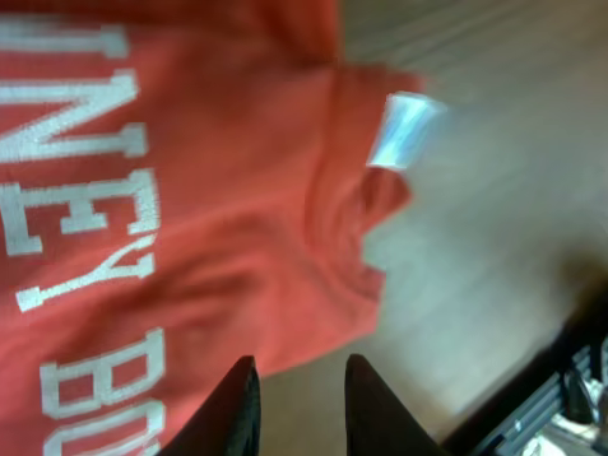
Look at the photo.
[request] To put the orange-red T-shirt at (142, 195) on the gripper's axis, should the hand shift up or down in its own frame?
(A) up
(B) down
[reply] A
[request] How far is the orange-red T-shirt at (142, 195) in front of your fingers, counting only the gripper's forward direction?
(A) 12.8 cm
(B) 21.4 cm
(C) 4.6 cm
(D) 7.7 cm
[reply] C
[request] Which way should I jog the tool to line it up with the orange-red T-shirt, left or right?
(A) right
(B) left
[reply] B
